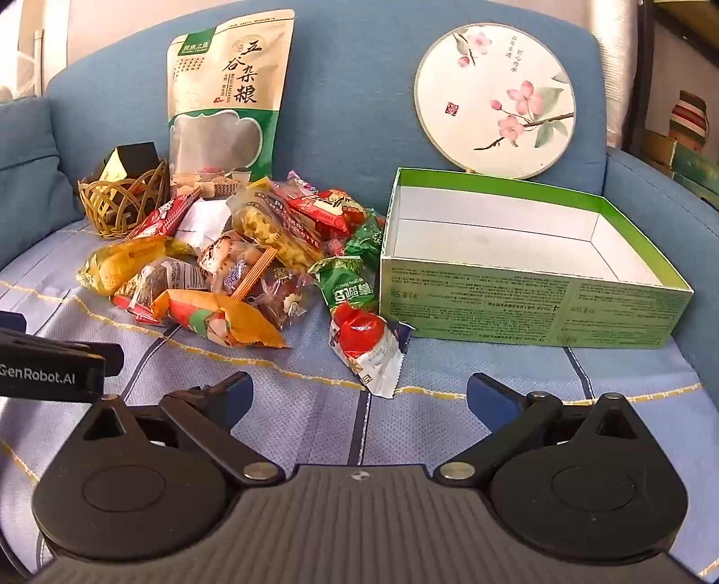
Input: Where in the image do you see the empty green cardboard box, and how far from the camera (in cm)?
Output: [530, 310], 21.7 cm
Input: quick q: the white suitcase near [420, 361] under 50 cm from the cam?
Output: This photo doesn't show any white suitcase.
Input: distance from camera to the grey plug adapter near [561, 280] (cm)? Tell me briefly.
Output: I don't see the grey plug adapter anywhere in the frame.
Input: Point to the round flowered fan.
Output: [494, 99]
